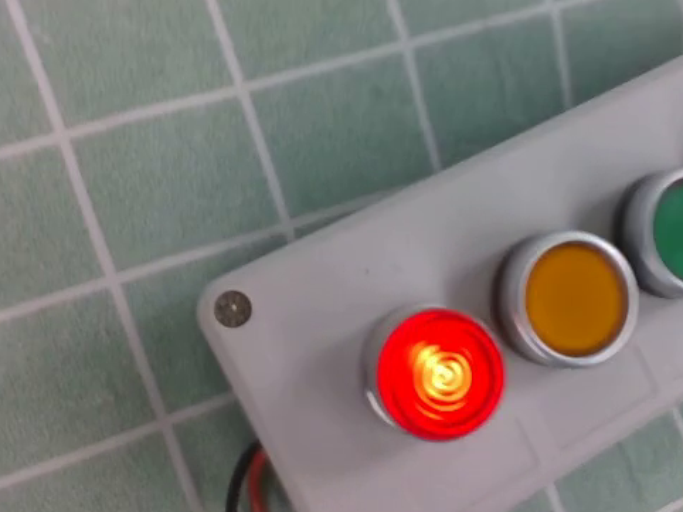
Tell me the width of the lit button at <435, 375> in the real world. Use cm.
The lit button at <435, 375>: about 2.5 cm.
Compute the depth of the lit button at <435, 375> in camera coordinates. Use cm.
Approximately 15.6 cm.
